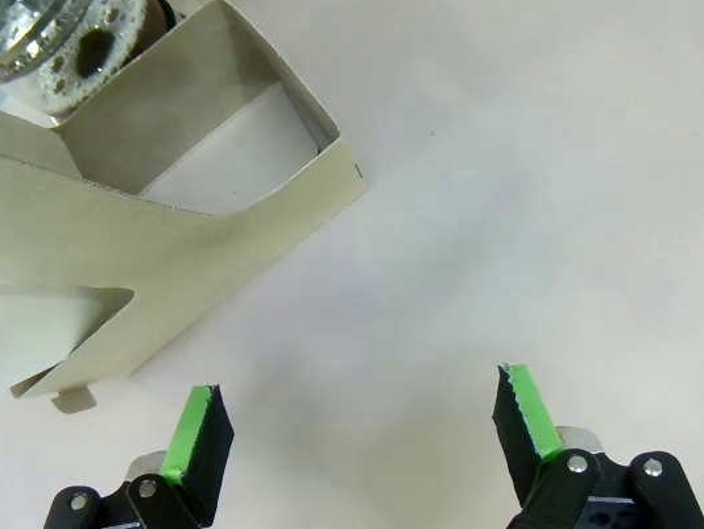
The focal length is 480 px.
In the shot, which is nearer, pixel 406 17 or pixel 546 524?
pixel 546 524

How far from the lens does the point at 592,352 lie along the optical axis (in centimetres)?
22.2

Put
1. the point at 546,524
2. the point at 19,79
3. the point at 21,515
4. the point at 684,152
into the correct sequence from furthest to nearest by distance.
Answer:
the point at 21,515, the point at 684,152, the point at 19,79, the point at 546,524

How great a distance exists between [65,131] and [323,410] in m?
0.191

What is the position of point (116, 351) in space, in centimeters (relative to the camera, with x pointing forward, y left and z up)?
(21.6, 11.7, -4.3)

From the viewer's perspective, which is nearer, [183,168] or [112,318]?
[112,318]

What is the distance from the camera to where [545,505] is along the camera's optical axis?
0.081 m

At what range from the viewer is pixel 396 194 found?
243mm

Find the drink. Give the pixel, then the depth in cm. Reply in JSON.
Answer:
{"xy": [52, 29], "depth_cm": 16.3}

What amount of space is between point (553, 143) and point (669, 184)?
0.072m

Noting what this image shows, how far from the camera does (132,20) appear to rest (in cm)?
19.4

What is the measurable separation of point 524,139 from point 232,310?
180mm

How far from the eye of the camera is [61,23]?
0.540ft

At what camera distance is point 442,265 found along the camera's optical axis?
0.237 metres

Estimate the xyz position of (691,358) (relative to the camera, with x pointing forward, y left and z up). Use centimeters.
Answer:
(21.3, -18.6, -5.2)

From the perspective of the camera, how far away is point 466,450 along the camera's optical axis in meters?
0.229

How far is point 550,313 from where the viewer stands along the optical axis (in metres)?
0.227

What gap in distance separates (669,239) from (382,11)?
8.11 inches
